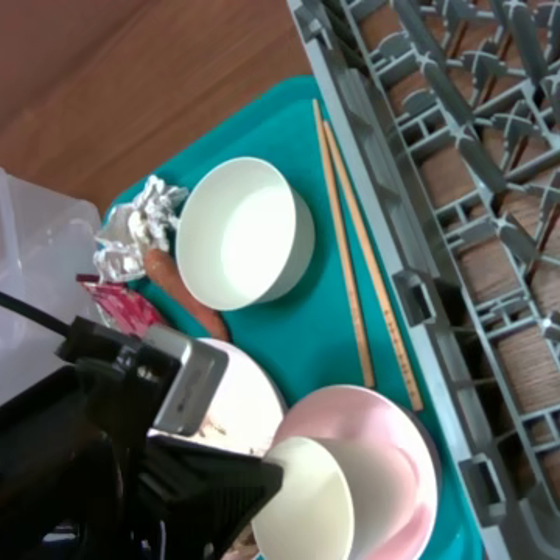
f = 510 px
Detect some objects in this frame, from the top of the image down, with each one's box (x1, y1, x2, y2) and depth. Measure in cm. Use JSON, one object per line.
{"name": "teal tray", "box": [135, 76, 482, 560], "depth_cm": 39.7}
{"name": "wooden chopstick", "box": [313, 100, 375, 387], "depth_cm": 36.3}
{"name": "wooden chopstick", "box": [322, 121, 423, 412], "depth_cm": 36.4}
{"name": "white bowl", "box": [176, 157, 314, 311], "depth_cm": 42.7}
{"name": "crumpled foil wrapper", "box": [93, 176, 188, 283], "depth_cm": 47.0}
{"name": "pink plate", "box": [274, 386, 439, 560], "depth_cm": 32.2}

